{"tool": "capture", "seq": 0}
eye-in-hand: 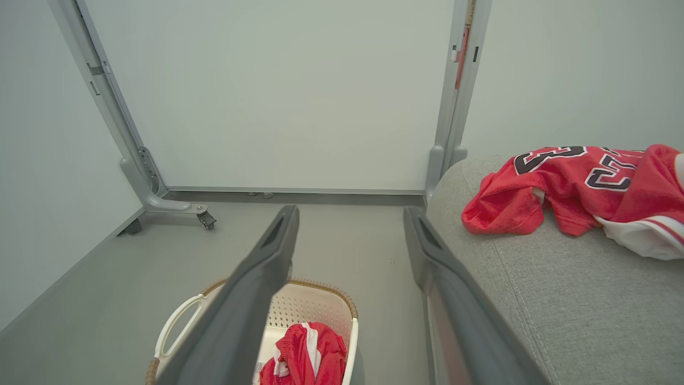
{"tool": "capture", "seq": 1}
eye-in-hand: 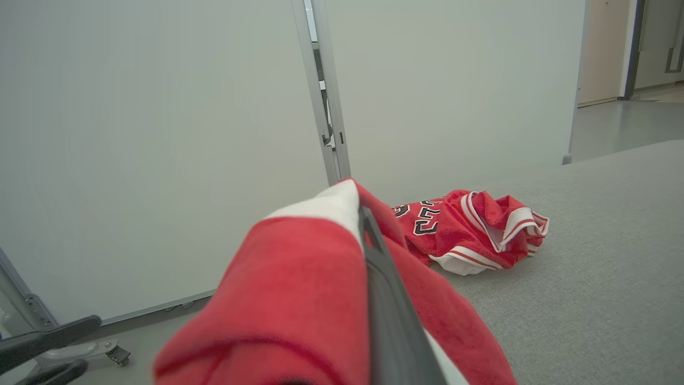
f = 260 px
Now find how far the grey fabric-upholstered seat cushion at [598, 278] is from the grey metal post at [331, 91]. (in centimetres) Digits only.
70.1
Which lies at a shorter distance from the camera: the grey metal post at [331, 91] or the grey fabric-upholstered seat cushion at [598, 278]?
grey fabric-upholstered seat cushion
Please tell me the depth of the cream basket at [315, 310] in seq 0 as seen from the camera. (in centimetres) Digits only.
50.5
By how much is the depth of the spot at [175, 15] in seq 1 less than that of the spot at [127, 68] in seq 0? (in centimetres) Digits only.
11.0
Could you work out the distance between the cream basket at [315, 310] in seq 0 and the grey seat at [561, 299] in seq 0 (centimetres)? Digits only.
39.3
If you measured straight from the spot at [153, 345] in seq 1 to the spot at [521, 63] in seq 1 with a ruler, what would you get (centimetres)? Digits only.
150.0
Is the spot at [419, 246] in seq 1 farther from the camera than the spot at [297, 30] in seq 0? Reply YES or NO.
NO.
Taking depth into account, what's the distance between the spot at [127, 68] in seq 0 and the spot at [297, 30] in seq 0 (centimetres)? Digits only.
51.9
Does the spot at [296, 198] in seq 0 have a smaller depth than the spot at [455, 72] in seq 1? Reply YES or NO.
NO.
